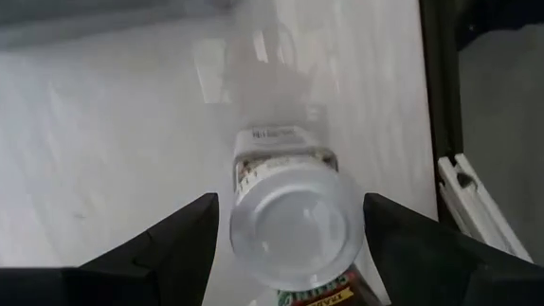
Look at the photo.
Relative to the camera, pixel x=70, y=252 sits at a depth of 21.0 cm.
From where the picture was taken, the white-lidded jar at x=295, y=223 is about 10.3 cm away.
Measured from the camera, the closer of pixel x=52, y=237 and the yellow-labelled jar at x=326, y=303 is the yellow-labelled jar at x=326, y=303.
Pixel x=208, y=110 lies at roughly 19.5 cm from the camera.
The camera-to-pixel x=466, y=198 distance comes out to 20.5 cm.
